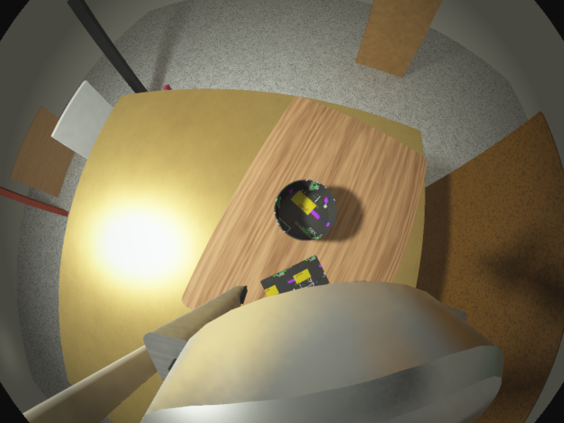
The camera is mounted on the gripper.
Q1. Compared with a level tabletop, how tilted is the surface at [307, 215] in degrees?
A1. ~0 deg.

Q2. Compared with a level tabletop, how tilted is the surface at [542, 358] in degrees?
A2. ~90 deg.

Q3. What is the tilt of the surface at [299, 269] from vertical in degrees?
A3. ~76 deg.

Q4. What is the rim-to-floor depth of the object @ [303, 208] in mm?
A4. ~40 millimeters.

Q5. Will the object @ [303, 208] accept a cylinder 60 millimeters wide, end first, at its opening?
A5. Yes.

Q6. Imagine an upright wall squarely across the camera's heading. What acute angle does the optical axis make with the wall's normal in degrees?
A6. ~77 deg.

